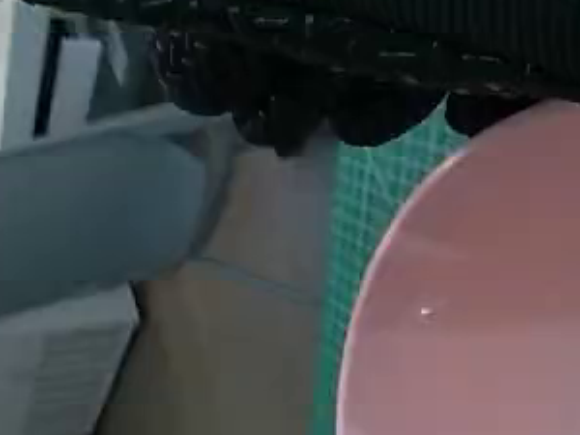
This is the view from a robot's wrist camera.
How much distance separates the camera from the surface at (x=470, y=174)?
Around 12.7 cm
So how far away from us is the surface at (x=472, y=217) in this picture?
Around 13.5 cm
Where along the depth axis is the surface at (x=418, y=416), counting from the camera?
Around 15.3 cm
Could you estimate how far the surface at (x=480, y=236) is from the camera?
Around 13.8 cm
